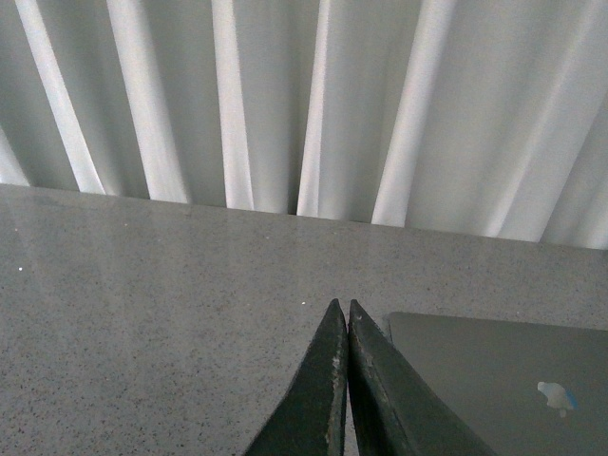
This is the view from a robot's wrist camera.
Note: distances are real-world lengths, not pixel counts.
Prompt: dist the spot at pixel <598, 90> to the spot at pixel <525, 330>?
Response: ~33.6 centimetres

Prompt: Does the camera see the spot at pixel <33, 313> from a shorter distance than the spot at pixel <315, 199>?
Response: Yes

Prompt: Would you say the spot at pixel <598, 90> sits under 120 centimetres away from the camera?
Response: Yes

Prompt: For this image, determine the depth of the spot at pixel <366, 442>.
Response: ~7.7 centimetres

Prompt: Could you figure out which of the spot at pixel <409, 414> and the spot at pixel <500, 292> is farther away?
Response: The spot at pixel <500, 292>

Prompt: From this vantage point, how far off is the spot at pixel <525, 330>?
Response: ~44.4 centimetres

